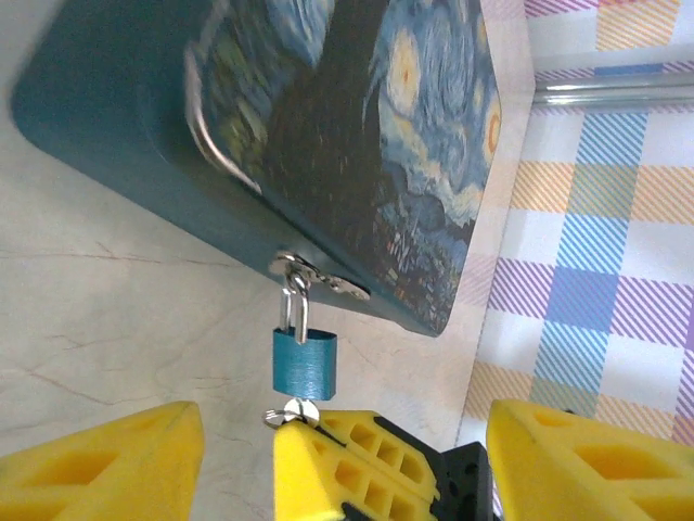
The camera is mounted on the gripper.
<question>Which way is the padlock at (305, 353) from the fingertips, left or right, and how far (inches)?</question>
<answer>left: 0.5 inches</answer>
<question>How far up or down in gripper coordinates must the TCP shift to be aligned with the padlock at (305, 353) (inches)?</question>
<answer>down: 1.0 inches</answer>
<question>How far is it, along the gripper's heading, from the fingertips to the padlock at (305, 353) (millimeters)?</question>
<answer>roughly 57 millimeters</answer>
